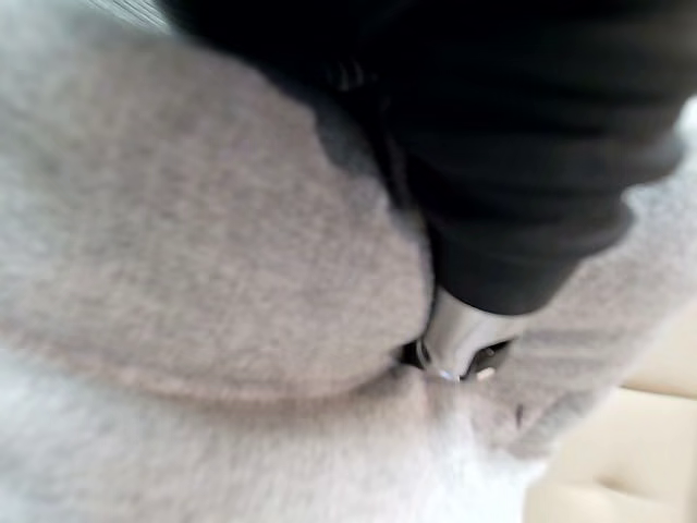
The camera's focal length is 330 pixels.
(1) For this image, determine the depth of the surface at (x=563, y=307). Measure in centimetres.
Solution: 7.8 cm
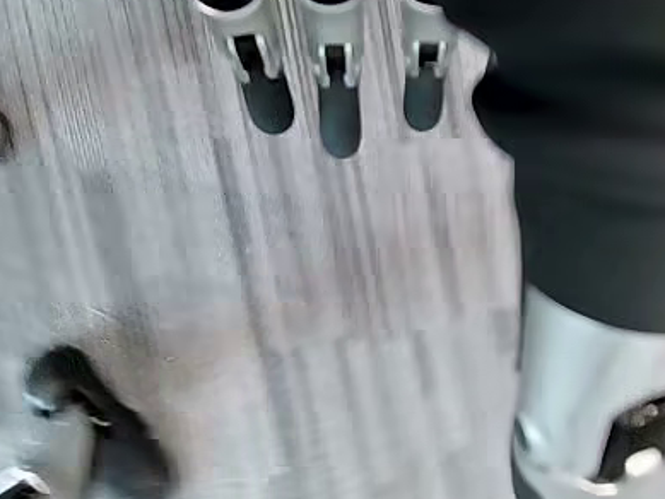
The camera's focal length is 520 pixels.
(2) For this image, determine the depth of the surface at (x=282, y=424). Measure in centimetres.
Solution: 60.8 cm
